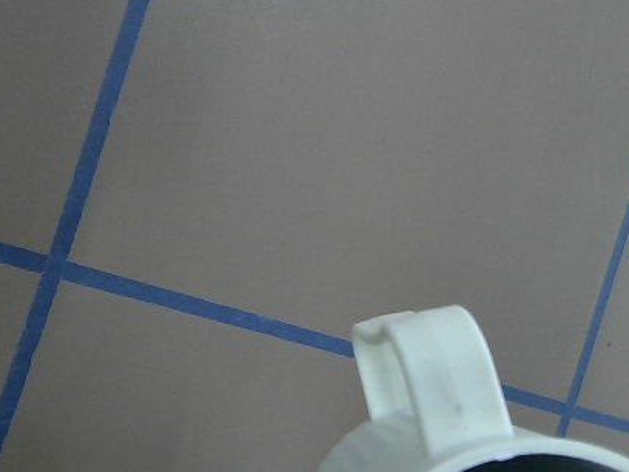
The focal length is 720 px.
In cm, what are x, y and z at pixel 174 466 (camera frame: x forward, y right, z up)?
(40.2, -7.9, -13.0)

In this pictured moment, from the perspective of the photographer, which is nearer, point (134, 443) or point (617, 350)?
point (134, 443)

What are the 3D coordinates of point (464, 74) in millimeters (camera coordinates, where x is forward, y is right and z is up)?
(470, 97, 104)

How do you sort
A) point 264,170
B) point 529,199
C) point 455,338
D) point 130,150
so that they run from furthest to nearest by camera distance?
point 529,199 → point 264,170 → point 130,150 → point 455,338

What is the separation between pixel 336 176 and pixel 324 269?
0.06m

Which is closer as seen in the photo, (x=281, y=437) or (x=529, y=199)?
(x=281, y=437)

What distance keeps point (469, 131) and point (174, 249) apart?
0.21 meters

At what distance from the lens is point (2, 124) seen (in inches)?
13.35

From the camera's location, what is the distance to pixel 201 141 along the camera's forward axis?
38.9cm

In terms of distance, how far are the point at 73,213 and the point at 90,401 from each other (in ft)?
0.33

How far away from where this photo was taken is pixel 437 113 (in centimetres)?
46.3

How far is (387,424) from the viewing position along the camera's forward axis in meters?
0.18

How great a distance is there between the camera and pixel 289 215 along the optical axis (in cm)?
41.9

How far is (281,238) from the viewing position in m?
0.42

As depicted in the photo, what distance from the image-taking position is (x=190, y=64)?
381 millimetres

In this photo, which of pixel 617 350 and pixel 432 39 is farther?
pixel 617 350

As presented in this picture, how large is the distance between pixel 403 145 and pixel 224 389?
185 mm

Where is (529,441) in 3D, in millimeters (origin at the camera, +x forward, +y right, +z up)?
(166, 49, -47)

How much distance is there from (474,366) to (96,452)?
279mm

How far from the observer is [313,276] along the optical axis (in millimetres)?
432

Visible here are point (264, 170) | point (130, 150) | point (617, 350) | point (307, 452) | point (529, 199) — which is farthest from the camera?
point (617, 350)

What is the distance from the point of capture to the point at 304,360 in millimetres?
435

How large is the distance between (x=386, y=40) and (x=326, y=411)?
0.23m
